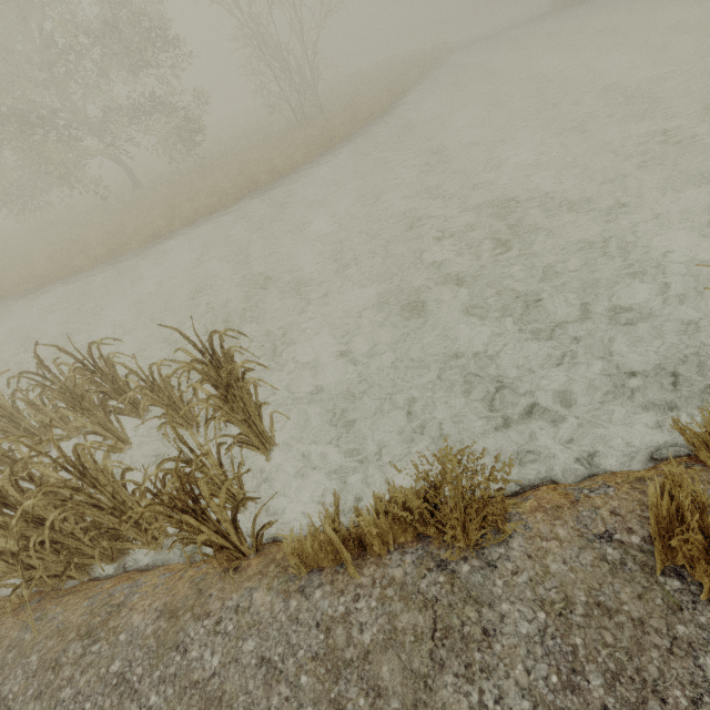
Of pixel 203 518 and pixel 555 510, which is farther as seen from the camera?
pixel 203 518

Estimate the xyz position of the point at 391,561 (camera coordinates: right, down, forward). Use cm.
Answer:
(25, 143, 245)

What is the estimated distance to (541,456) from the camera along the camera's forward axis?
3.37 metres

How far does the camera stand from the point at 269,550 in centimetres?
311

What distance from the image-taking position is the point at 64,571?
3.35 m

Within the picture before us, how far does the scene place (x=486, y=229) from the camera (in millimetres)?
6758

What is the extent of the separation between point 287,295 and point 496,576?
6065 mm

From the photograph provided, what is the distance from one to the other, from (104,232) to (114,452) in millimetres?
11695

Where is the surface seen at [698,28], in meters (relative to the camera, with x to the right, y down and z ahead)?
(12.38, -11.78, 12.80)

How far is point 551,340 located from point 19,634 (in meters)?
5.90

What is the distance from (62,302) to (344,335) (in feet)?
34.5

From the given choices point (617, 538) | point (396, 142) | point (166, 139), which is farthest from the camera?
point (166, 139)

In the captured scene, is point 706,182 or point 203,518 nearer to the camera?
point 203,518

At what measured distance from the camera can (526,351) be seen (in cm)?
435

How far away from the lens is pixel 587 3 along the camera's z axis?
25.0m

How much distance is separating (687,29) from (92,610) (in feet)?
74.3

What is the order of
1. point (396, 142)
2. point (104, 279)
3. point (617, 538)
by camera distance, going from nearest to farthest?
point (617, 538) < point (104, 279) < point (396, 142)

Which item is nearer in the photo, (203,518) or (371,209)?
(203,518)

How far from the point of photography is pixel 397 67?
28.0 metres

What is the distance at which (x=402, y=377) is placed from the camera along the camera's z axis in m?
4.65

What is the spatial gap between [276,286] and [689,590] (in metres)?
7.23

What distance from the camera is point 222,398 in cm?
346
